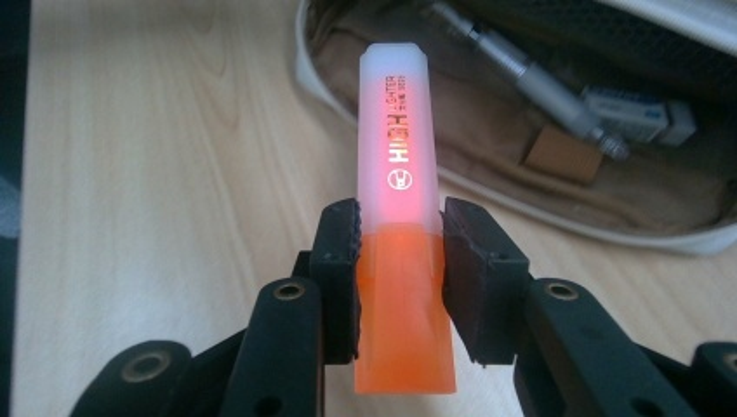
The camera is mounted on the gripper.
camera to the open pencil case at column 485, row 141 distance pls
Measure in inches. 6.6
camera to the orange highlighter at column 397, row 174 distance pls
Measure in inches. 3.7
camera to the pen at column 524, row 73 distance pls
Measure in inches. 6.8
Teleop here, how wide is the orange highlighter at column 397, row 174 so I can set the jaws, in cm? 1.9
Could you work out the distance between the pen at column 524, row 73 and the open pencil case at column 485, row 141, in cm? 3.8
